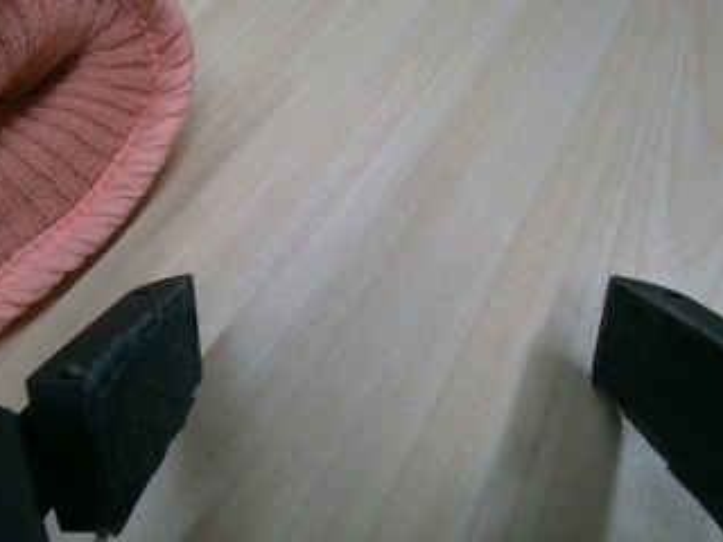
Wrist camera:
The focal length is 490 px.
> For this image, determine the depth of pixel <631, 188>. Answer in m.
0.128 m
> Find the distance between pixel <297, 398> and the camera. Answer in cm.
10.3 cm
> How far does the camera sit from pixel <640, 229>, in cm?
12.3 cm
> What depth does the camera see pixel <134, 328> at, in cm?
6.8 cm
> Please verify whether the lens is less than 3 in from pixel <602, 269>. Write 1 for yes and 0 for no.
0
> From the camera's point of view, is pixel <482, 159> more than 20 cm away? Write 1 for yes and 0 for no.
0
